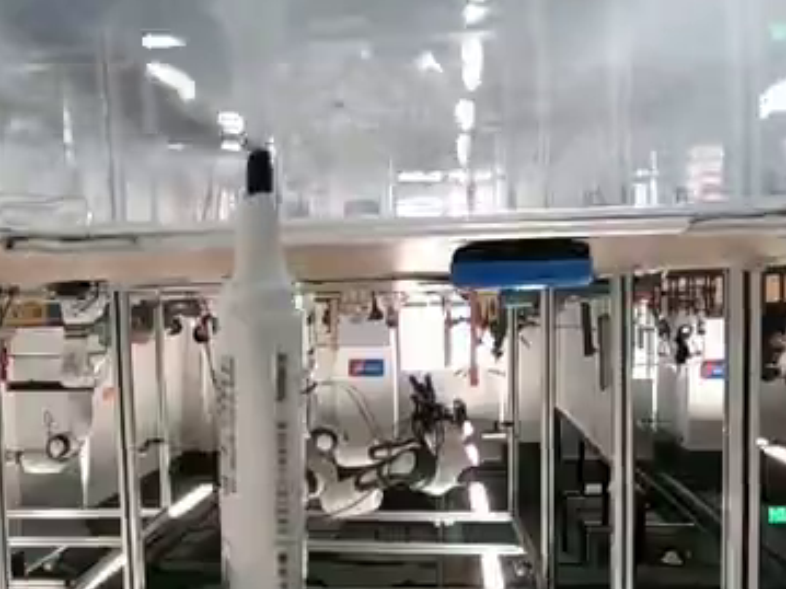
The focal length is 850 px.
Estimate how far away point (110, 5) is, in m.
0.10
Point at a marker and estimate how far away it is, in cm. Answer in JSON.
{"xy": [261, 333], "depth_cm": 13.8}
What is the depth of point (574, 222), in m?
0.31
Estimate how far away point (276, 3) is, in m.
0.11
